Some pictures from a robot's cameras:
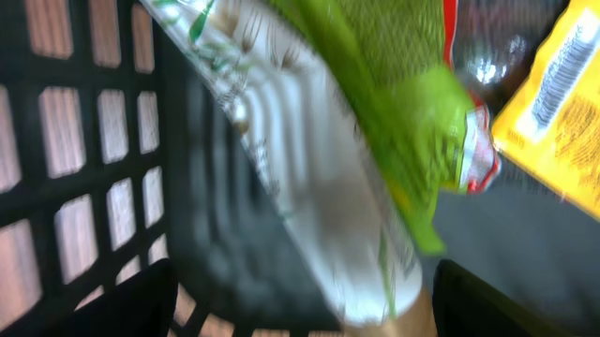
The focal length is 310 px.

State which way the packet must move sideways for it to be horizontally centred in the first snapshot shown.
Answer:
left
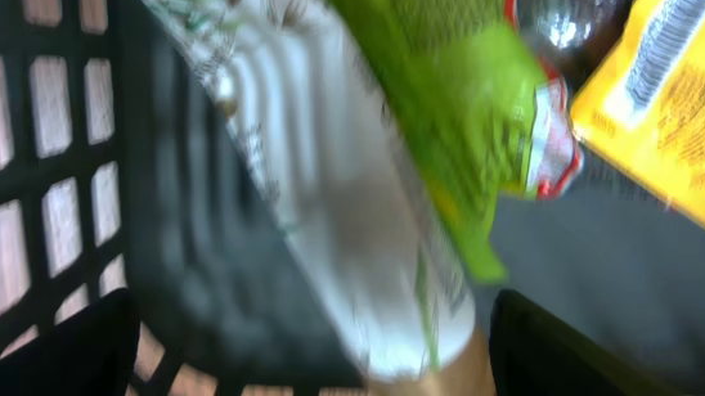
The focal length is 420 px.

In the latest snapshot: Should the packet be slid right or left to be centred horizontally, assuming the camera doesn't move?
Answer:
left
